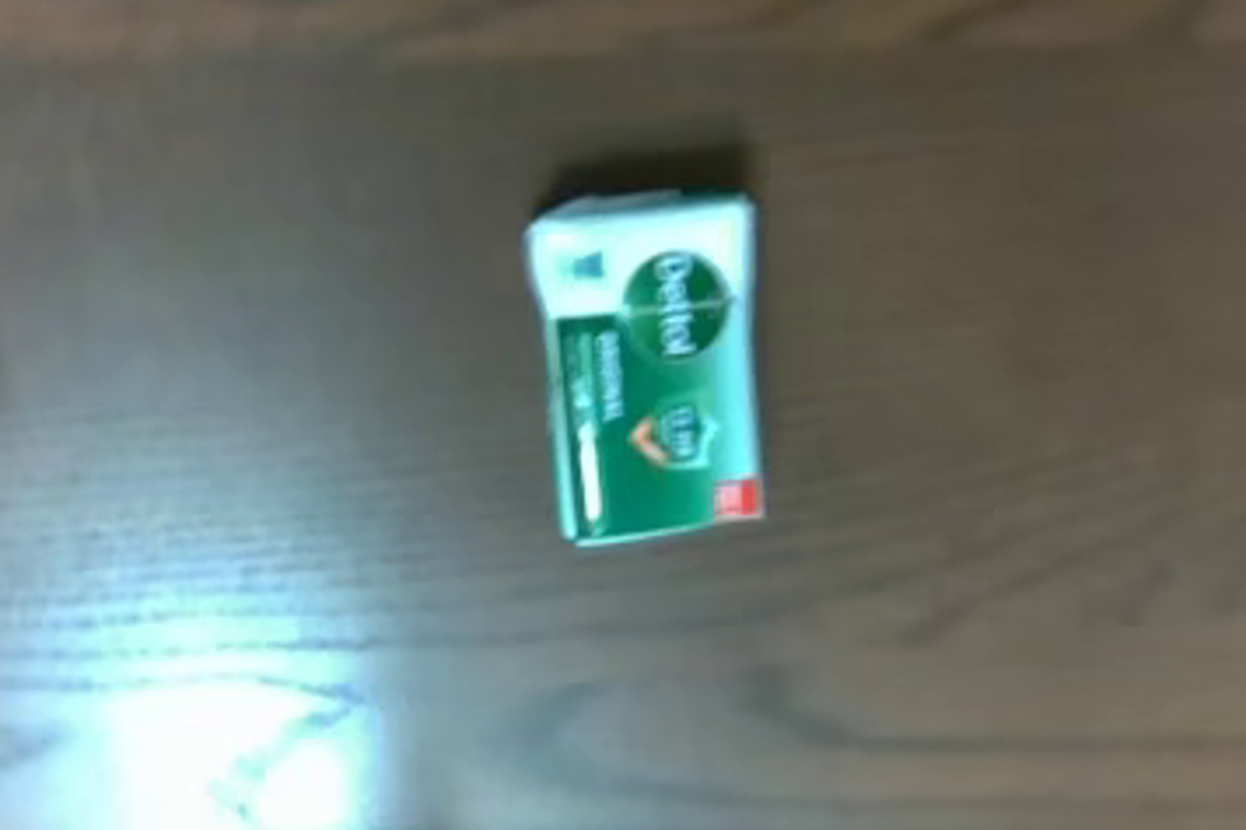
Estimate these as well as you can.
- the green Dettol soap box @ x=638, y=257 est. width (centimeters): 5.3
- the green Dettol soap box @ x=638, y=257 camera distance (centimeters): 28.4
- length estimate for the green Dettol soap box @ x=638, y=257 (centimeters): 8.8
